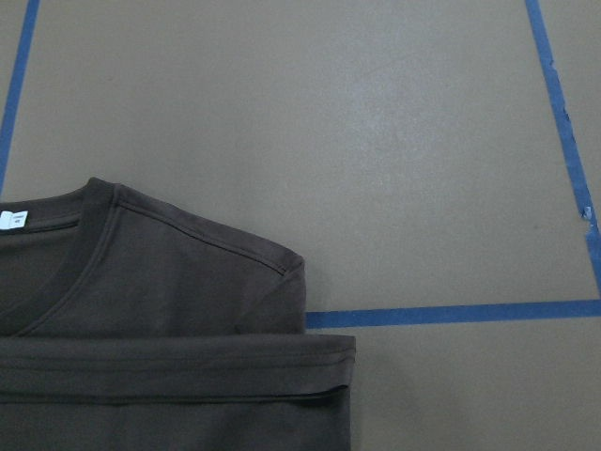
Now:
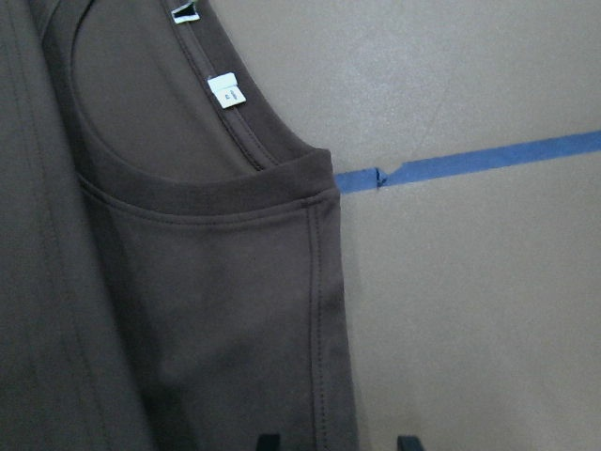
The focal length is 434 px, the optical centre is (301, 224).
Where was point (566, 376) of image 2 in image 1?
out of view
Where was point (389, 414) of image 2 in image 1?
out of view
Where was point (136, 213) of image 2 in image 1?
out of view
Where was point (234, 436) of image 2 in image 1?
out of view
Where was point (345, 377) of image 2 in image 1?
out of view
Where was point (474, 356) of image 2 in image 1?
out of view
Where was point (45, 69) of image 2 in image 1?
out of view
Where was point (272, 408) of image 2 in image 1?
out of view
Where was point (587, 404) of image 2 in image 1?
out of view
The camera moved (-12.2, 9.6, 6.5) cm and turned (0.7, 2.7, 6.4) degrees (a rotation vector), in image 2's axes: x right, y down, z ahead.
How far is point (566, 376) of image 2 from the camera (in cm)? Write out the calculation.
Match in image 1: out of view, so can't triangulate
Depth by eye ≈ 16.6 cm
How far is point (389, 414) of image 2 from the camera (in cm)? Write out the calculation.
Match in image 1: out of view, so can't triangulate
Depth by eye ≈ 16.4 cm
